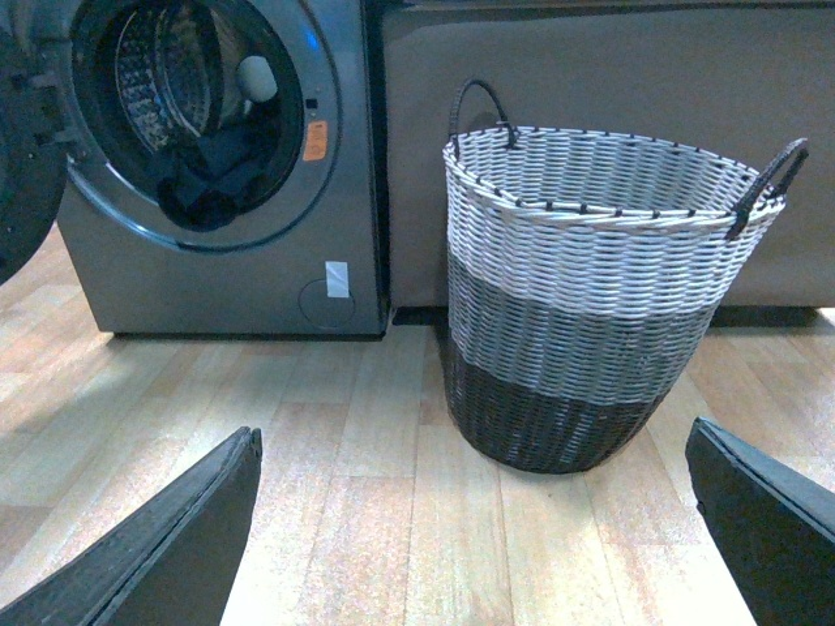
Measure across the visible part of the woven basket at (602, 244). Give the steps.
Real span ≈ 54.6 cm
Opposite edges: (567, 471), (628, 136)
Span in the image = sqrt((628 - 567)^2 + (471 - 136)^2) = 341 px
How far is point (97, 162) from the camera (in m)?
0.873
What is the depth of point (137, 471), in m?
0.811
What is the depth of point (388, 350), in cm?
106.9
